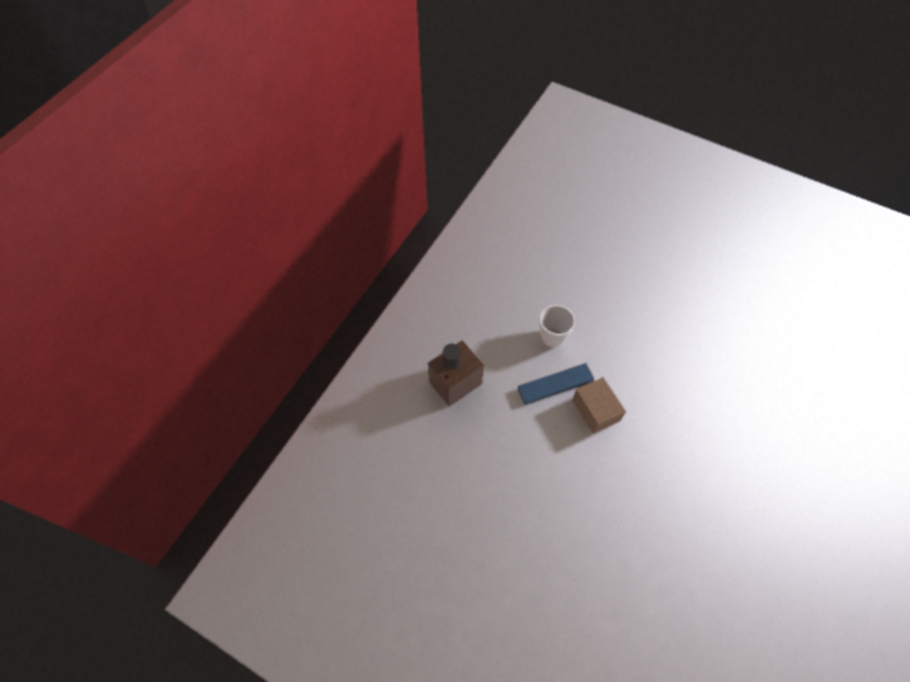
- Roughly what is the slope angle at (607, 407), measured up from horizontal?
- about 0 deg
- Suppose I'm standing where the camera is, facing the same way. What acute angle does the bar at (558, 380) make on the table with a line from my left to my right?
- about 20 deg
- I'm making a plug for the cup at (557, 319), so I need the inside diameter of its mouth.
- about 2 inches
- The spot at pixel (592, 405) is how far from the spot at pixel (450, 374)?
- about 9 inches
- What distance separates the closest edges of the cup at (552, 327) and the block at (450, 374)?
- about 5 inches
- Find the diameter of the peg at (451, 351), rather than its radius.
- about 1 inch
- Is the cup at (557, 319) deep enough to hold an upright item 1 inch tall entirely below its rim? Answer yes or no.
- yes
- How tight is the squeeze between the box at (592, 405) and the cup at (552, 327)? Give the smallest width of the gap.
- about 3 inches
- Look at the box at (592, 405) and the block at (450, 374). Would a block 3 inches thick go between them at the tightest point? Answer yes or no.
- yes
